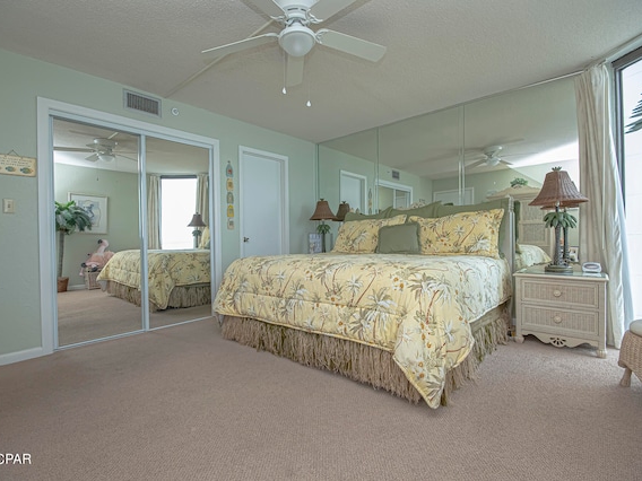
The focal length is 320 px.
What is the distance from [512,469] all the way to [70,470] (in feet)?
5.71

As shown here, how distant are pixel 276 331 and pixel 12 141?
258 centimetres

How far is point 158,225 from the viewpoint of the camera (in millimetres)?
3326

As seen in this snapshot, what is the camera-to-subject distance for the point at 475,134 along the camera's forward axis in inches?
143

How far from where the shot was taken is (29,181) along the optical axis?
2.50 m

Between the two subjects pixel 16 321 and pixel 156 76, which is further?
pixel 156 76

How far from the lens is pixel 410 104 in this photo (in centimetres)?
368

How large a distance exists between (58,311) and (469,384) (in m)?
3.26

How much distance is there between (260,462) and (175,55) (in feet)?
9.66

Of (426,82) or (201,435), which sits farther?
(426,82)

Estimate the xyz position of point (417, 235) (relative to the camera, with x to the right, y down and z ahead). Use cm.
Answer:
(97, -5, 320)

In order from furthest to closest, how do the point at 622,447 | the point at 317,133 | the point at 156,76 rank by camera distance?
the point at 317,133 → the point at 156,76 → the point at 622,447

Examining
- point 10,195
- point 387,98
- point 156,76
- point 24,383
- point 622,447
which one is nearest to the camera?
point 622,447

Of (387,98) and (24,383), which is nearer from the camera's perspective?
(24,383)

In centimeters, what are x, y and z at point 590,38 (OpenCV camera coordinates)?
(206, -154, 248)

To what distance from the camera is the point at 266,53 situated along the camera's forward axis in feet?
8.55

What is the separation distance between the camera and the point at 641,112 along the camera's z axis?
2.46 metres

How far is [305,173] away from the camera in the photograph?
503 cm

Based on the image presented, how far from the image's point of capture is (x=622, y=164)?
2.77 metres

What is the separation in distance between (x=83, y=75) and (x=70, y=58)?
0.81 feet

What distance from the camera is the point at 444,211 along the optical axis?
11.1 ft

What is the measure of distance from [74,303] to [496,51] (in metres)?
4.25

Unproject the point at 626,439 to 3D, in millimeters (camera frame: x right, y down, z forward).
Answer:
(1341, 877, 1432)
